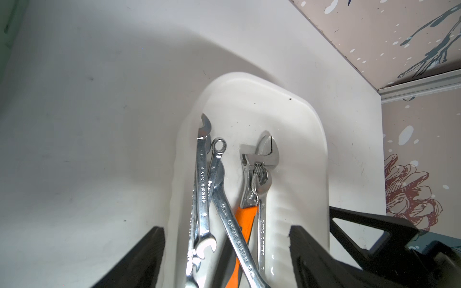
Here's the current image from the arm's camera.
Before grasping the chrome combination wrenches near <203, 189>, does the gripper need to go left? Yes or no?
yes
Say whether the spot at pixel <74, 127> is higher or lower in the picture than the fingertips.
higher
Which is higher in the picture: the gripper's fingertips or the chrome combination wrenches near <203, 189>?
the chrome combination wrenches near <203, 189>
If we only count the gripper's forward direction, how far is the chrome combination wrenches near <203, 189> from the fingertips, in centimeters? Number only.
6
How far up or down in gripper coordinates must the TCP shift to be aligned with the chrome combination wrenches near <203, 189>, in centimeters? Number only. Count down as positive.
2
